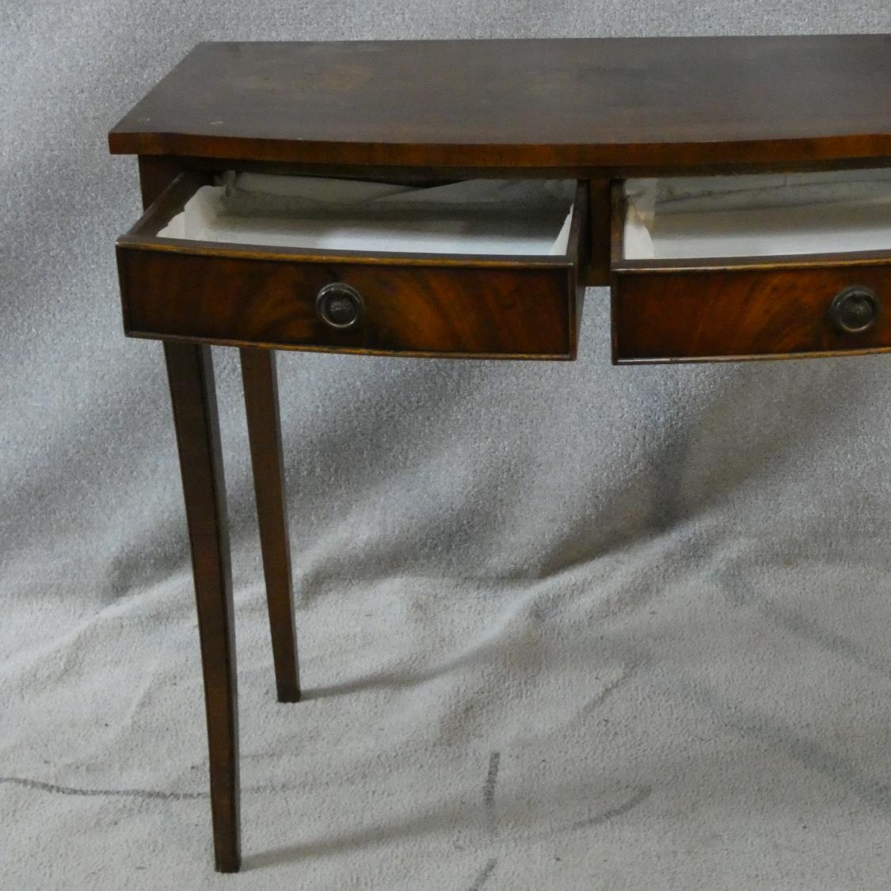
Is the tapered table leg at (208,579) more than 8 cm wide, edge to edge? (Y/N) N.
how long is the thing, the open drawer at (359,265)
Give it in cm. 40
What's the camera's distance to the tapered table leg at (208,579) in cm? 242
